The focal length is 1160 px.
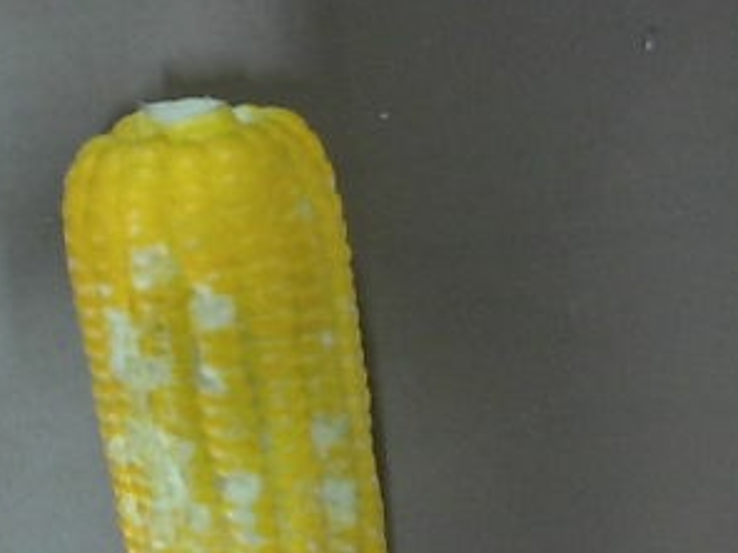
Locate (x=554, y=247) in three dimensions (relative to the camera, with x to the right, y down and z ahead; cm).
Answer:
(3.1, -0.5, 20.1)

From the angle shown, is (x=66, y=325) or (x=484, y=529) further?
(x=484, y=529)

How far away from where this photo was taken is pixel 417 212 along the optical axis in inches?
7.59

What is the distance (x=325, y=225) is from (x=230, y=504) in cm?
4.5

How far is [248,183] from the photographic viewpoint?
16.6cm

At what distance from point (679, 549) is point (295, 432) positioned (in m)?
0.087

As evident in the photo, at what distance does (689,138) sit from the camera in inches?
7.89

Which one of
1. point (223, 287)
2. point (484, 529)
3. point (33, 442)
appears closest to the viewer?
point (223, 287)

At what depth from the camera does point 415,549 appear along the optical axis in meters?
0.211

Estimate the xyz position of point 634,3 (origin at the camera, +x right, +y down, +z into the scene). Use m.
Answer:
(0.042, -0.044, 0.192)

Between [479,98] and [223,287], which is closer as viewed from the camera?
[223,287]

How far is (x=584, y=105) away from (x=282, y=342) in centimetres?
6.6

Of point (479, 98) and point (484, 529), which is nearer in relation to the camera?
point (479, 98)

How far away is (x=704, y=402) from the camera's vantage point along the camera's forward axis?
21.5 centimetres

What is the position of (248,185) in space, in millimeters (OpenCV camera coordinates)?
(-17, -13, 166)

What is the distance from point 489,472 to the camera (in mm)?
210

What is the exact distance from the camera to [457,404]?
205 millimetres

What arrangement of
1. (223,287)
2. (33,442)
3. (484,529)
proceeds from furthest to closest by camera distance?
(484,529) → (33,442) → (223,287)

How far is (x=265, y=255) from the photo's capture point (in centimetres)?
16.6

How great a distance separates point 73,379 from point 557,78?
3.67 inches

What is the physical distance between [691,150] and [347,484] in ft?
0.263

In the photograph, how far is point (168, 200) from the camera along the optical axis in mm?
164
